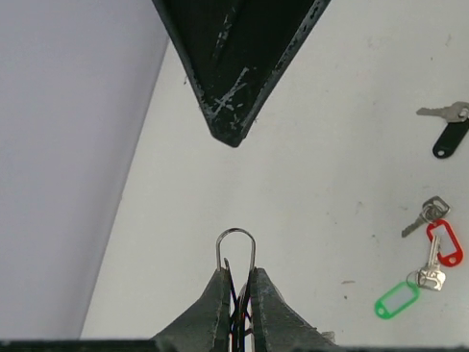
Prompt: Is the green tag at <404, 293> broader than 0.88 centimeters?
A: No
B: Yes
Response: B

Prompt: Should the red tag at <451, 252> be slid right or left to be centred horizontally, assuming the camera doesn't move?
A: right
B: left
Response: B

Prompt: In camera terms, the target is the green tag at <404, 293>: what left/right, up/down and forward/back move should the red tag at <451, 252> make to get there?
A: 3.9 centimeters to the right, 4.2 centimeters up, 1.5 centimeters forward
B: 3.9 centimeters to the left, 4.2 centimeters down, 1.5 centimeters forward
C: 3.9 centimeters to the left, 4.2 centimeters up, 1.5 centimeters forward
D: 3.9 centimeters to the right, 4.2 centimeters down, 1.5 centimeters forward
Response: B

